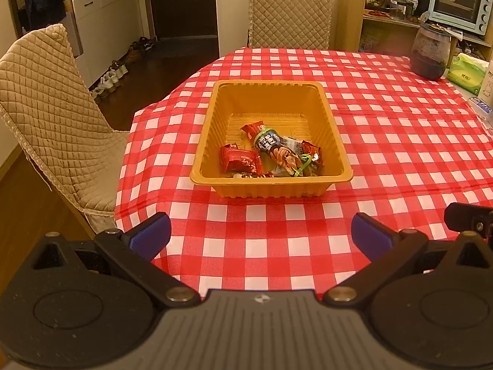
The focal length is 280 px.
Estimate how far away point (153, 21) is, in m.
3.000
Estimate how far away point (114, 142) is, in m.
1.024
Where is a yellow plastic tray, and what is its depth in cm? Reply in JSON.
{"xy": [296, 109], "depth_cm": 55.8}
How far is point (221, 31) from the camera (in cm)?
158.8
